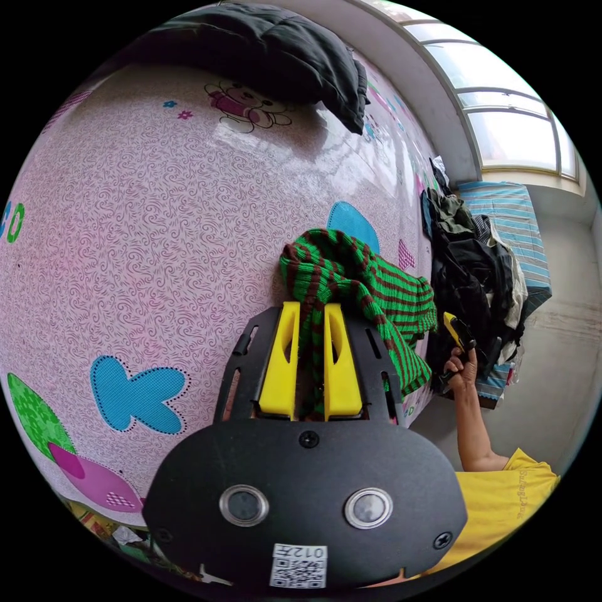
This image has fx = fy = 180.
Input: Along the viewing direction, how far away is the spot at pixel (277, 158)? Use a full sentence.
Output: The range from the camera to the spot at pixel (277, 158) is 6.7 inches.
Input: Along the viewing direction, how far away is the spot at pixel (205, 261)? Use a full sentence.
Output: The range from the camera to the spot at pixel (205, 261) is 5.7 inches.
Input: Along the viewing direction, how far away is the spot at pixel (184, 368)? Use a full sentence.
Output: The range from the camera to the spot at pixel (184, 368) is 5.4 inches.
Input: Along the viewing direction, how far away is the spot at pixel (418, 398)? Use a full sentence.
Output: The range from the camera to the spot at pixel (418, 398) is 27.8 inches.
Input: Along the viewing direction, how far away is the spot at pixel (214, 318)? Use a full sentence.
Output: The range from the camera to the spot at pixel (214, 318) is 6.1 inches.
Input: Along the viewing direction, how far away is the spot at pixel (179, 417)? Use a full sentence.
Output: The range from the camera to the spot at pixel (179, 417) is 5.2 inches.
